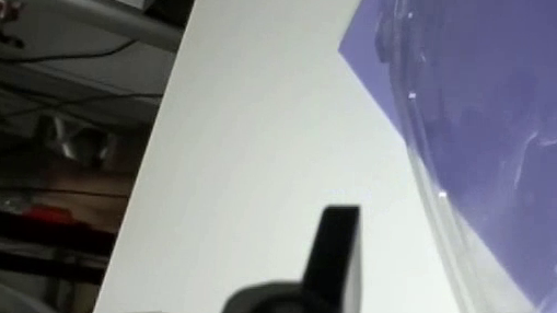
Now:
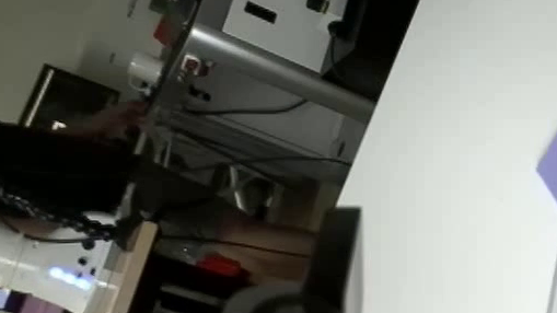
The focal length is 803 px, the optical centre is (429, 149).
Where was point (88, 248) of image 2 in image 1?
out of view
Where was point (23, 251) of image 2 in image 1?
out of view
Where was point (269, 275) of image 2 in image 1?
[107, 224]
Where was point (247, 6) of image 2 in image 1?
out of view
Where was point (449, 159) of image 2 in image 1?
[260, 59]
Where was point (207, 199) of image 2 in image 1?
[23, 146]
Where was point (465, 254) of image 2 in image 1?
[278, 145]
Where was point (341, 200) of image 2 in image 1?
[161, 119]
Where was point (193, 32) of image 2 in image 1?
out of view
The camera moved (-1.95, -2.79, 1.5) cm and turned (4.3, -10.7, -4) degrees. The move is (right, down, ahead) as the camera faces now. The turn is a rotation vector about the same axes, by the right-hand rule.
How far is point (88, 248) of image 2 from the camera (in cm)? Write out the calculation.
Match in image 1: out of view, so can't triangulate
Depth by eye ≈ 149.0 cm
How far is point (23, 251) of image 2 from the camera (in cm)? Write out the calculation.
Match in image 1: out of view, so can't triangulate
Depth by eye ≈ 146.3 cm
